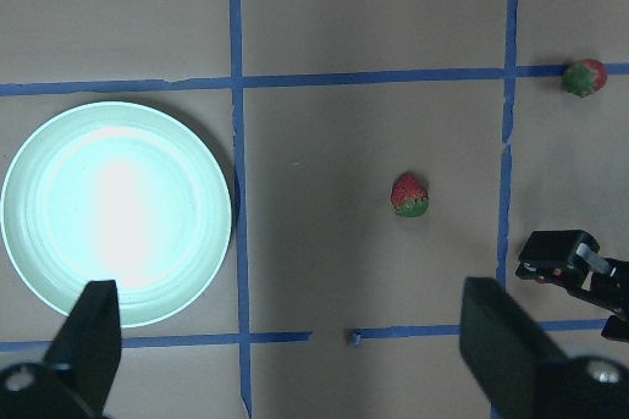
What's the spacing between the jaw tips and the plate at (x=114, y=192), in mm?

364 millimeters

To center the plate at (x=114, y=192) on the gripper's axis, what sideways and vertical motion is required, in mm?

136 millimeters left / 61 millimeters down

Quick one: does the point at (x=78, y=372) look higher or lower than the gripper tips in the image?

lower

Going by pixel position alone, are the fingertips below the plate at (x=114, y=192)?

yes

